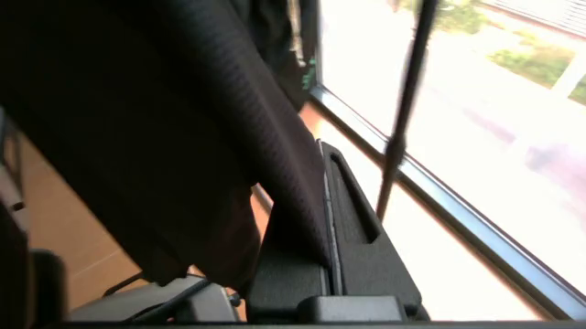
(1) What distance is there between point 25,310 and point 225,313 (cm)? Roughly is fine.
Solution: Around 58 cm.
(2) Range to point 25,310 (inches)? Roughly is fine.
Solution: 13 in from the camera.
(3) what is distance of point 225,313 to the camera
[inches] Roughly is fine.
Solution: 33 in, roughly.
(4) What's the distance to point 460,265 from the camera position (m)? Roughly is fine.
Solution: It's 1.06 m away.
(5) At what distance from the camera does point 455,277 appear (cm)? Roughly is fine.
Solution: The depth is 104 cm.
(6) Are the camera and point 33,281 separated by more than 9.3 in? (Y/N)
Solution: Y
